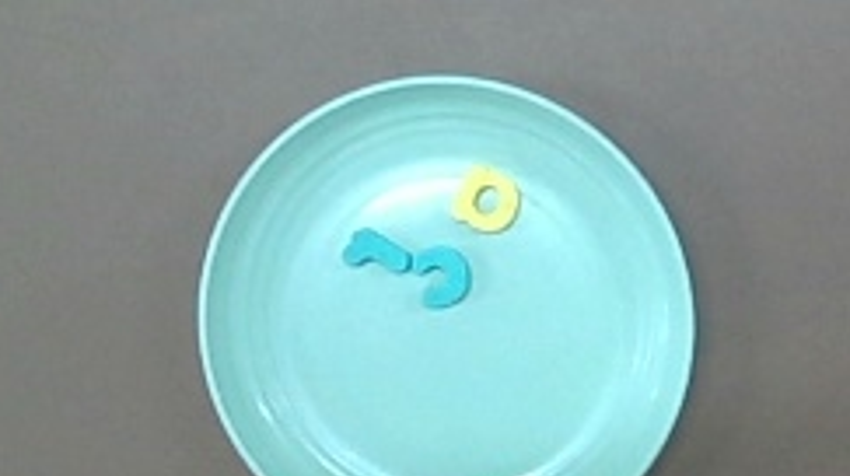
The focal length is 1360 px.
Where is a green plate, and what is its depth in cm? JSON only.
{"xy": [438, 432], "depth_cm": 56.7}
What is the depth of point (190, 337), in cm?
56.8
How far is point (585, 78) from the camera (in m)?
0.549
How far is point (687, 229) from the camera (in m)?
0.560
